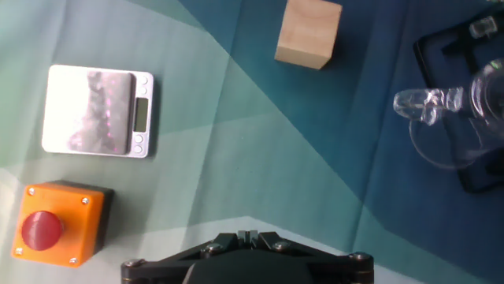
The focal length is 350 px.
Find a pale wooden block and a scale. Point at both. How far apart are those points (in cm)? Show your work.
Pale wooden block: pixel (307, 39), depth ≈ 38.8 cm
Scale: pixel (98, 99), depth ≈ 42.5 cm
Offset across the image ≈ 25.1 cm
Depth offset = 42.5 - 38.8 = 3.7 cm
Total distance = √(offset across the image² + depth offset²) = √(25.1² + 3.7²) = 25.4 cm
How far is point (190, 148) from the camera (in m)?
0.44
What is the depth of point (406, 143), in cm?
44.6
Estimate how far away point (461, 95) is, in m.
0.33
